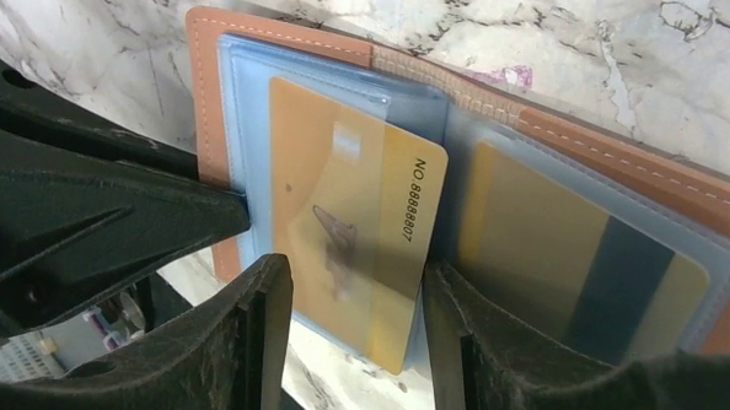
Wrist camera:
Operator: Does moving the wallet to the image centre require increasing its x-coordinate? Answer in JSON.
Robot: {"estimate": "no"}
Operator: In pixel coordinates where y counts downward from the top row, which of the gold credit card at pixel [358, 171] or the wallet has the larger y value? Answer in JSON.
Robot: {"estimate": "the wallet"}
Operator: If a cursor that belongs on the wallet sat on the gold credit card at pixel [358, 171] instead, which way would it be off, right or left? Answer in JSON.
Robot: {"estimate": "left"}
